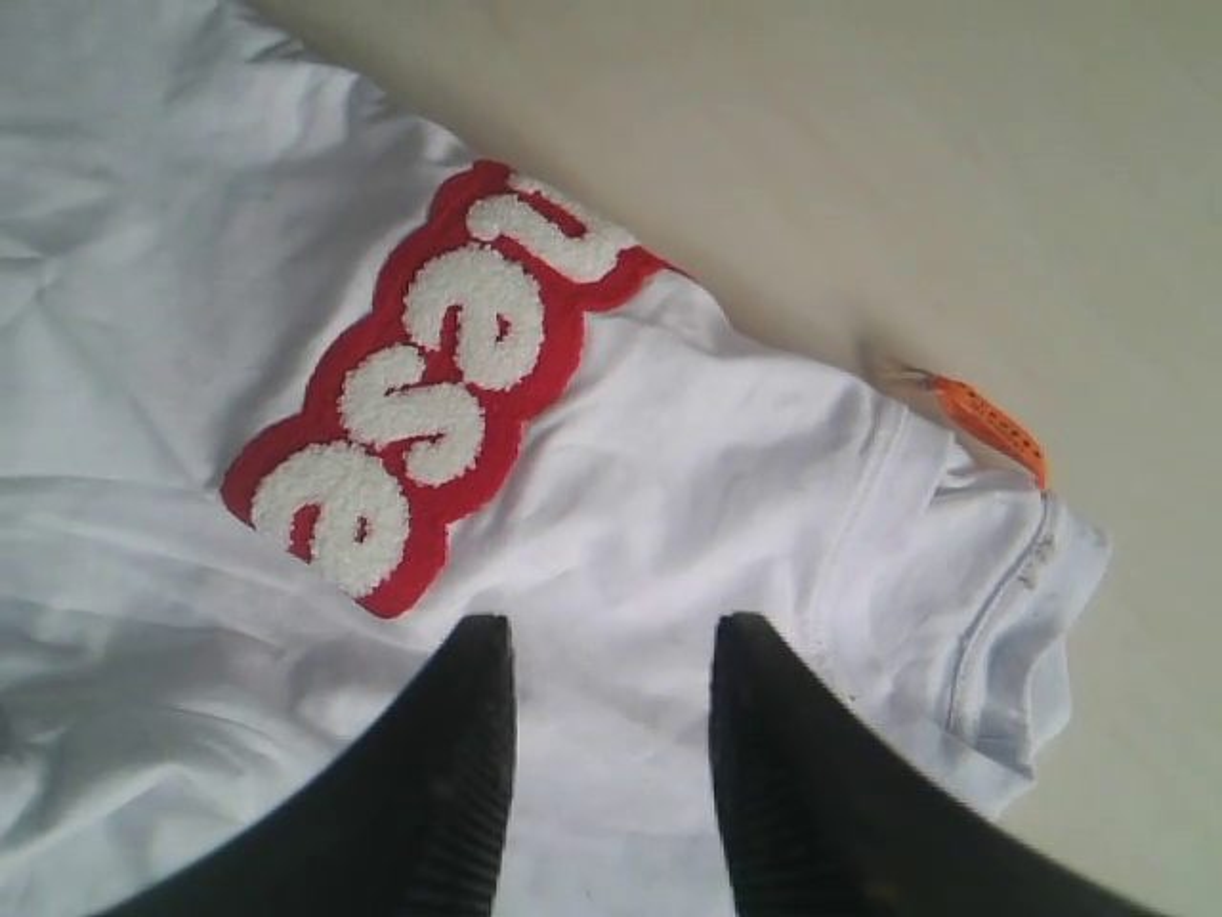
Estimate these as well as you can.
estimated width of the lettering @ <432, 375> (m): 0.062
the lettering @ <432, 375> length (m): 0.130
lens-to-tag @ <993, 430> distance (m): 0.313
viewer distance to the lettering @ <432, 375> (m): 0.277
